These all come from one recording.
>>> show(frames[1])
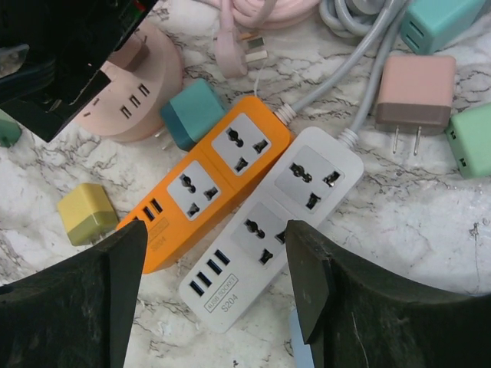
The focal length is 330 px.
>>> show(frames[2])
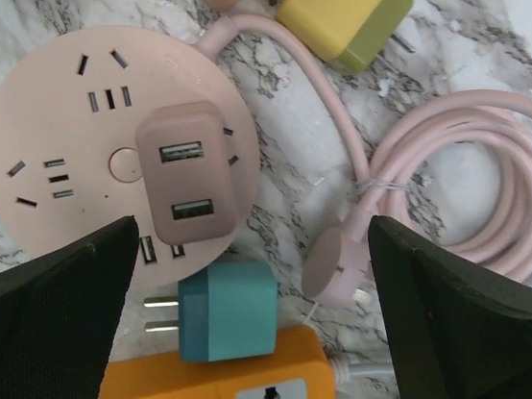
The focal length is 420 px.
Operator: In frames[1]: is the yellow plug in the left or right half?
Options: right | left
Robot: left
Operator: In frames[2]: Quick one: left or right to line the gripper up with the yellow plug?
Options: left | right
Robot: right
